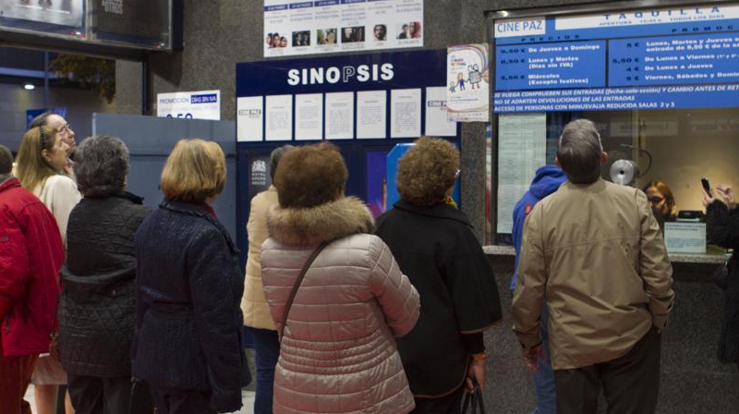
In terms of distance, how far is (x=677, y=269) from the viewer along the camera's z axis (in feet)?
19.3

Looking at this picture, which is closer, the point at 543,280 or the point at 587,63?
the point at 543,280

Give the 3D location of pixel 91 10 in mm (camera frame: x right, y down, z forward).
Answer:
(-2094, -1482, 7991)

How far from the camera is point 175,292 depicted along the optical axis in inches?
158

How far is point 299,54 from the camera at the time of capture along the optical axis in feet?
25.9

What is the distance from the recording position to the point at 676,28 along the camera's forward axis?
5875mm

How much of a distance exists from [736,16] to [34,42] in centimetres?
501

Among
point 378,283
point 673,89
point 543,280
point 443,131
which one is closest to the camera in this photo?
point 378,283

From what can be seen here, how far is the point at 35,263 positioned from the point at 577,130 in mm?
2498

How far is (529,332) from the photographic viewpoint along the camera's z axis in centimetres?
448

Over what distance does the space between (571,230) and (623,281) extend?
29 centimetres

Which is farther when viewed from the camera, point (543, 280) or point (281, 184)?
point (543, 280)

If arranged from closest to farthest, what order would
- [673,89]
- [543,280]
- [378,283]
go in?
[378,283], [543,280], [673,89]

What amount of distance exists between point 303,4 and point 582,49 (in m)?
2.50

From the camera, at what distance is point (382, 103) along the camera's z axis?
7.45m

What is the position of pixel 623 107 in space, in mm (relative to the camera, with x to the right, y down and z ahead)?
(1469, -575, 6068)

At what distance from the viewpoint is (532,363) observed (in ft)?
14.8

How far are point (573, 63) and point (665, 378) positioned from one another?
190cm

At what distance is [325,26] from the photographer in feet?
25.4

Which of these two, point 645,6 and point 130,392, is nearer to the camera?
point 130,392

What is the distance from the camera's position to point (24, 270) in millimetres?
4751

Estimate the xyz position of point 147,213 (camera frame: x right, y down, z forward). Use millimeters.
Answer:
(-944, 25, 4510)

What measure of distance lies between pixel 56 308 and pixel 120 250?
71 centimetres
